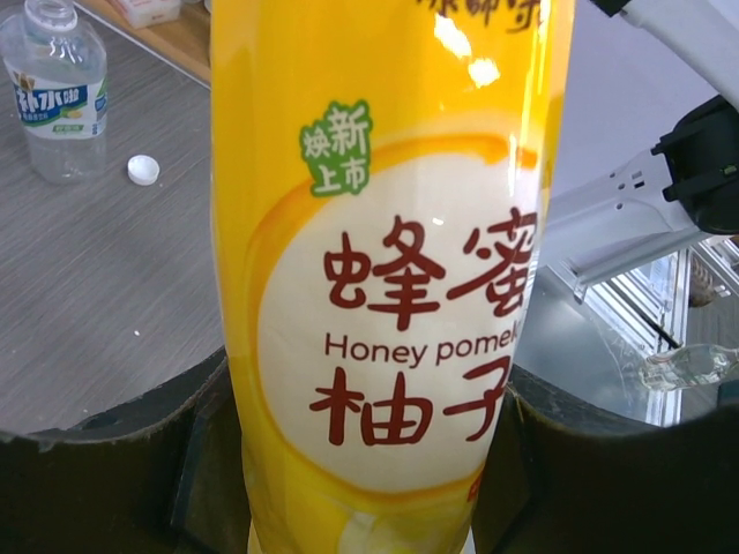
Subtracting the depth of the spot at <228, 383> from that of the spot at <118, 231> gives 36.7 cm.
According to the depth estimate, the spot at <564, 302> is 79.4 cm from the camera.
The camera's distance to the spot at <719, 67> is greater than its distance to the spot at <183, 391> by 16.3 cm.
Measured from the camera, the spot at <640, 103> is 59.9 cm away.
